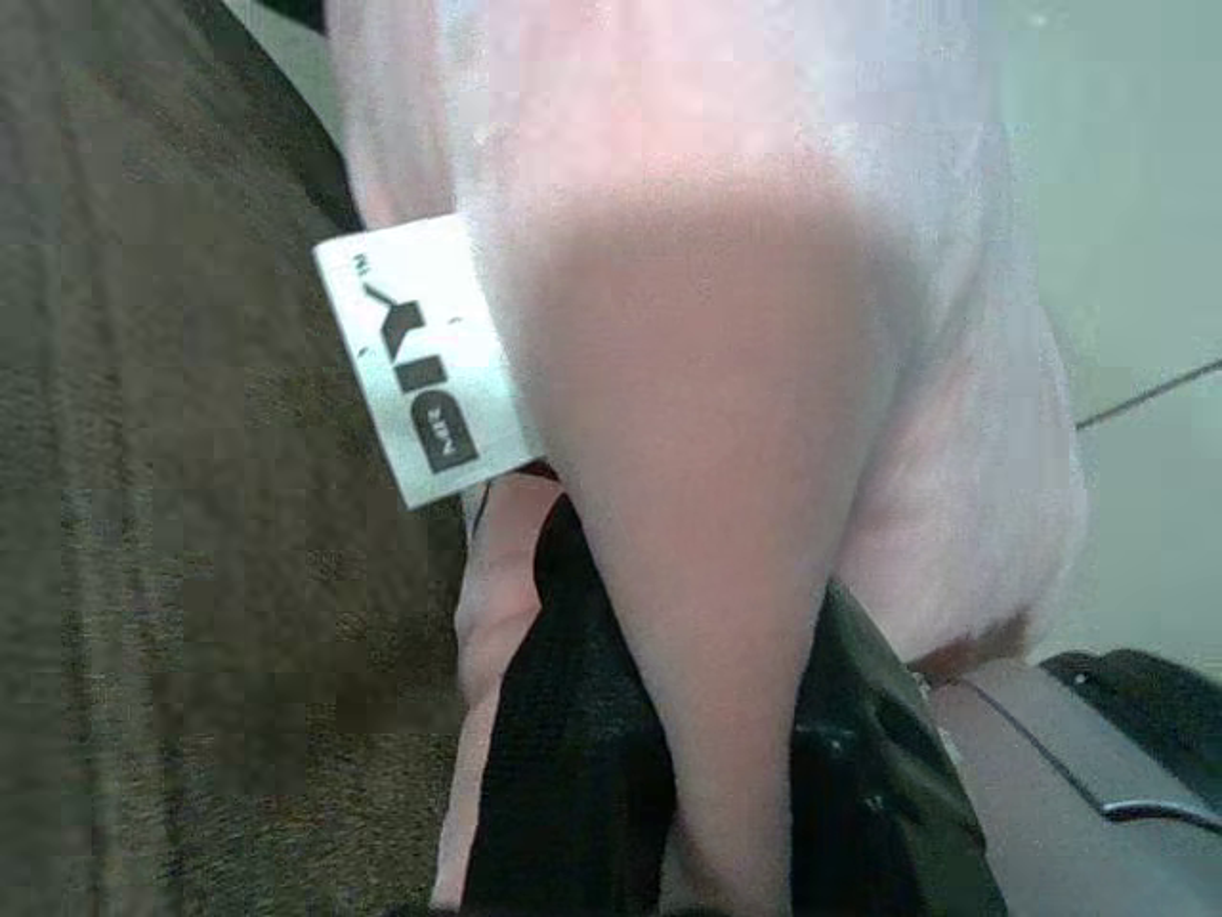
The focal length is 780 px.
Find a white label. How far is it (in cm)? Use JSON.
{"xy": [409, 304], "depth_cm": 7.4}
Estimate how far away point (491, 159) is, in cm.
6.9
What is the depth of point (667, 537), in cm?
5.9
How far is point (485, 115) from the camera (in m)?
0.07
